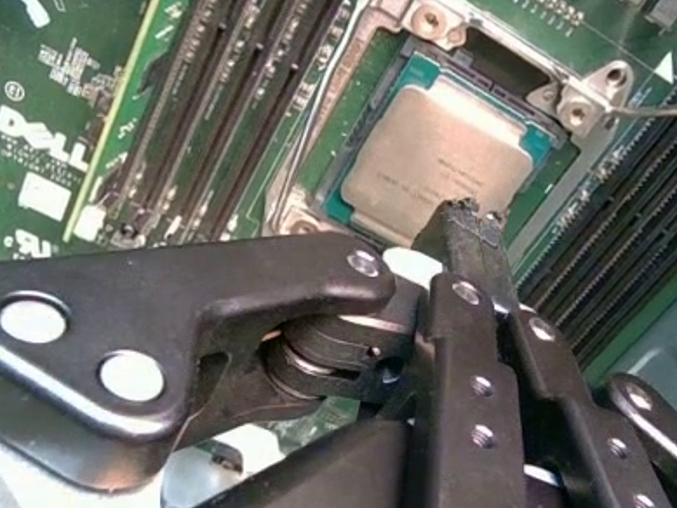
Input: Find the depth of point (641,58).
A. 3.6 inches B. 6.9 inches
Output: B.
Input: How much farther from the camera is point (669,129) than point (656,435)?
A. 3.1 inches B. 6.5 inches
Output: A.
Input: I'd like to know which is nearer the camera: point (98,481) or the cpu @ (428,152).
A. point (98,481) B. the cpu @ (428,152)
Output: A.
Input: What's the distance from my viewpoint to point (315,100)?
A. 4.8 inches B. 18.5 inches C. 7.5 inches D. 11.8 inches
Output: C.
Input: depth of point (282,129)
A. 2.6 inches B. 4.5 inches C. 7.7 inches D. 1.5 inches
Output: C.
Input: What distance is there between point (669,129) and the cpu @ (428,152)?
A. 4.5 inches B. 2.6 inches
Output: B.
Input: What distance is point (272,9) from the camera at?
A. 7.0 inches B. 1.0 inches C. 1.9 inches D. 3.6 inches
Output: A.
